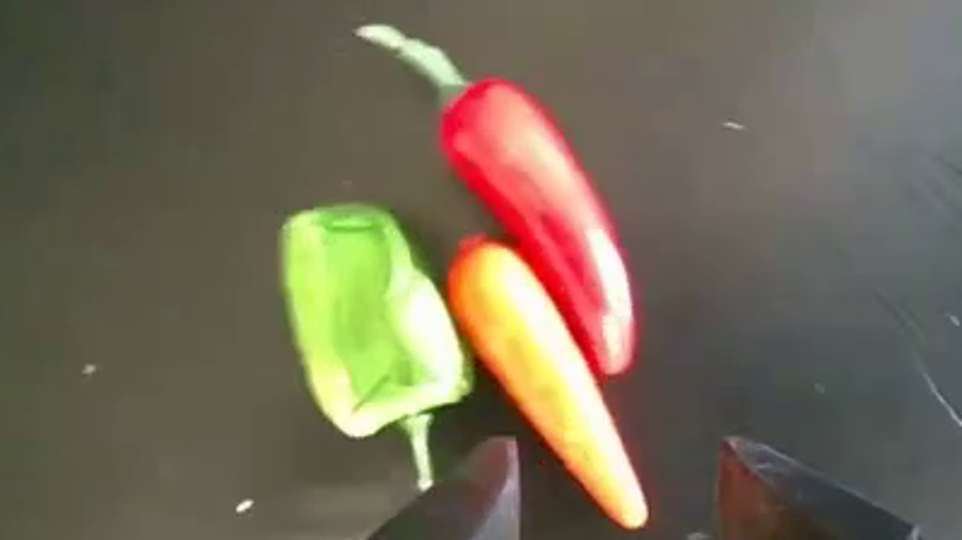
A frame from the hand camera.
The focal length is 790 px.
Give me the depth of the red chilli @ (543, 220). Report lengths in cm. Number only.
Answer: 13.0
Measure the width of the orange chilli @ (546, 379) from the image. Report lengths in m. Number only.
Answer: 0.014
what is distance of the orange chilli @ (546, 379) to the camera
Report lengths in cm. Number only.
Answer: 13.2
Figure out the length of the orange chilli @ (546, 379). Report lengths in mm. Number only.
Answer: 58
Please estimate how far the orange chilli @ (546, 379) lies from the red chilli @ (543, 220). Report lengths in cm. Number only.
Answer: 2.6
